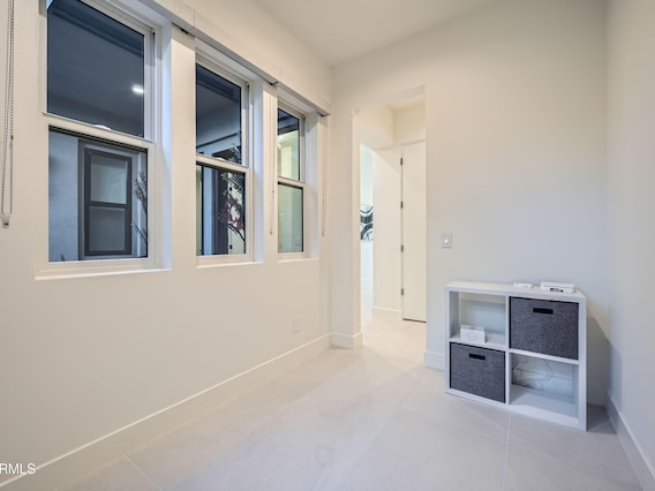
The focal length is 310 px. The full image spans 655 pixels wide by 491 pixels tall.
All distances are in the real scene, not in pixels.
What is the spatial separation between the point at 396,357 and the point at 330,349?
25.9 inches

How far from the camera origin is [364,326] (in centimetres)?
411

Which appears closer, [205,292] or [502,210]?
[205,292]

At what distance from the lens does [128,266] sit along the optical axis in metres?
1.77

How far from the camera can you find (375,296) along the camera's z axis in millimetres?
4766

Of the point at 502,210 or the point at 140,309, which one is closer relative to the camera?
the point at 140,309

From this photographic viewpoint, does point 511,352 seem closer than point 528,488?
No

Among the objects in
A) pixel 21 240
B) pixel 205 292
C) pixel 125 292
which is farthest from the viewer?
pixel 205 292

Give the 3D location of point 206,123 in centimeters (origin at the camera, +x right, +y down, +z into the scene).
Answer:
(-88, -89, 227)

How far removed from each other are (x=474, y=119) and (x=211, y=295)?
245cm

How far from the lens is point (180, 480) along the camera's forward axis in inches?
55.7

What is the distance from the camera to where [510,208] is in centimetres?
242

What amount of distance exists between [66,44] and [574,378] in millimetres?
3594

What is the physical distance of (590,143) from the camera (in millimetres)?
2161

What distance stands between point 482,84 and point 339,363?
2.63 meters

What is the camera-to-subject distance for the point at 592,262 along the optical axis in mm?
2156

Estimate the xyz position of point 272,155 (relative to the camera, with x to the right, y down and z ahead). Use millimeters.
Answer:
(-465, -764, 2636)

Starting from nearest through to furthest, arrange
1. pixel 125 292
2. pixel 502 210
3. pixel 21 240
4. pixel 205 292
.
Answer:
pixel 21 240 < pixel 125 292 < pixel 205 292 < pixel 502 210

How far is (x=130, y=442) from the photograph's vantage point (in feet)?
5.37

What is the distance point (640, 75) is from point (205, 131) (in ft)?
8.18

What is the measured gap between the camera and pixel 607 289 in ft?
6.90

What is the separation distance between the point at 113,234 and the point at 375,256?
3.62m

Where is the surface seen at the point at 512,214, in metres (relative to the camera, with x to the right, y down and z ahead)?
(1.41, -0.23, 2.42)
